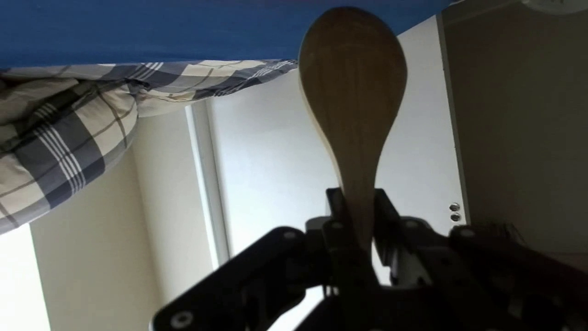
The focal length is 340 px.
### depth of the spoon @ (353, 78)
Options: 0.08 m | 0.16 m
0.16 m

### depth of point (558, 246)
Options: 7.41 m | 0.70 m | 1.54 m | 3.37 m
1.54 m

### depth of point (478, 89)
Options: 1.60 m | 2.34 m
1.60 m

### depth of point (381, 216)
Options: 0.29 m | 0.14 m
0.14 m

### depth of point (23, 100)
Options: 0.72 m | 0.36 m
0.72 m

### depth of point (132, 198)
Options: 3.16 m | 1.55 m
1.55 m

